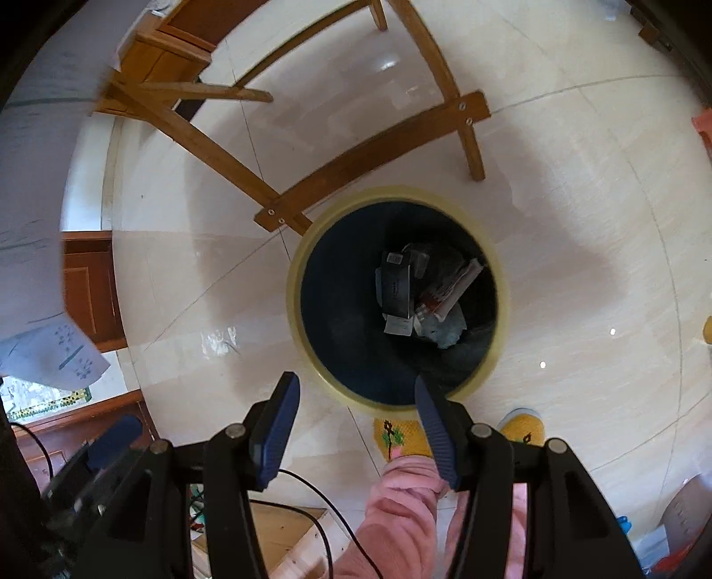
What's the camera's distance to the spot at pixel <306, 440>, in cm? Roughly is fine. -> The spot at pixel <306, 440> sits about 66 centimeters away.
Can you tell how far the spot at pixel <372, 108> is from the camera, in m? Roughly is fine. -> Maybe 0.49 meters.
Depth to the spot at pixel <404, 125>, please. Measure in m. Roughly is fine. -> Looks like 0.30 meters.
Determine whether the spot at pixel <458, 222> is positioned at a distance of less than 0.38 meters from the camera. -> yes
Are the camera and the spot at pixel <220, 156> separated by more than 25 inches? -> no
